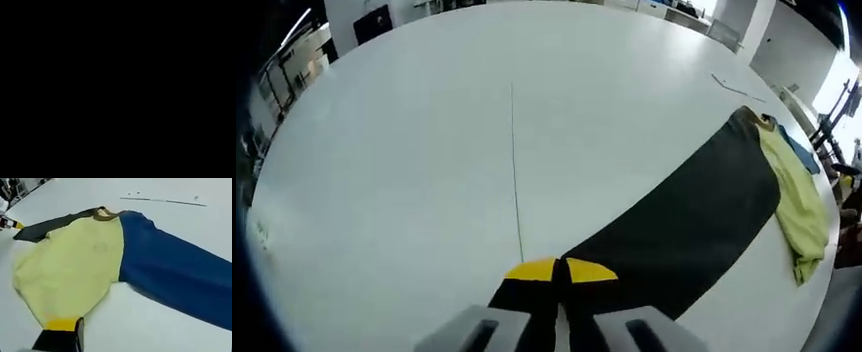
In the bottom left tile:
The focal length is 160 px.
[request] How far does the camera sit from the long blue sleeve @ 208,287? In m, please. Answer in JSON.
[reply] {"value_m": 0.196}
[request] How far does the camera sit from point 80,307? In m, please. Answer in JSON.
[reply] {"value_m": 0.248}
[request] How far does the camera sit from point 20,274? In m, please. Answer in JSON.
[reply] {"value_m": 0.325}
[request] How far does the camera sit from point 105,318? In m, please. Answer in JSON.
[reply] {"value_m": 0.230}
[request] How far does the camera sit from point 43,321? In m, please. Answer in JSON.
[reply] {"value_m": 0.261}
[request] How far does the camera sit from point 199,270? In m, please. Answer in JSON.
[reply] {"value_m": 0.220}
